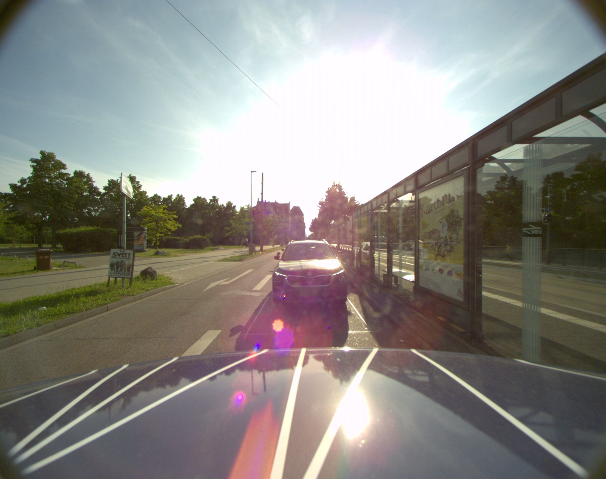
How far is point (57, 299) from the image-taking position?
567 cm

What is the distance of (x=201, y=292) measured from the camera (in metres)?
7.04

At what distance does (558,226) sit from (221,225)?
5805 cm

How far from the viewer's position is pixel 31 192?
1162 inches

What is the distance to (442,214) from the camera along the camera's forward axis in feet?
10.6

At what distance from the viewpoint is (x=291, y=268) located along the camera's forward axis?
526 cm

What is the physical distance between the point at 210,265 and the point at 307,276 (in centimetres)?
1121

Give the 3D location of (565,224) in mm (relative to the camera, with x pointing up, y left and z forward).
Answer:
(1982, -29606, 24066)

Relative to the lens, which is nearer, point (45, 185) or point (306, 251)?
point (306, 251)

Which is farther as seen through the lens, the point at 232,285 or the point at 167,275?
the point at 167,275

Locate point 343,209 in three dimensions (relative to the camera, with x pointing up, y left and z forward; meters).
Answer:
(2.46, -3.05, 16.45)

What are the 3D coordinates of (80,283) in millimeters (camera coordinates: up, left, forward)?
(-1504, 8150, 7760)

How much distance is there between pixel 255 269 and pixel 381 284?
307 inches

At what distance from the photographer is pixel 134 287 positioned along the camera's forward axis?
22.3 feet

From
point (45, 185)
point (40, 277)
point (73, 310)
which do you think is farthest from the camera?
point (45, 185)

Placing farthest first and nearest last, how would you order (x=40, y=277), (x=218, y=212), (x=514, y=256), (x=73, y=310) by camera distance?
1. (x=218, y=212)
2. (x=514, y=256)
3. (x=40, y=277)
4. (x=73, y=310)

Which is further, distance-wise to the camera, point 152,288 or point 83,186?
point 83,186

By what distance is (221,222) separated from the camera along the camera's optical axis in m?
55.1

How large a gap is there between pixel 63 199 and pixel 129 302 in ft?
126

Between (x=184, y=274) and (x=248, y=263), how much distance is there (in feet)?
19.3

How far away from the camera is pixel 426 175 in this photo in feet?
12.0

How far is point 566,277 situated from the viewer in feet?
29.6

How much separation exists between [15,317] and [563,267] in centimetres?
2116
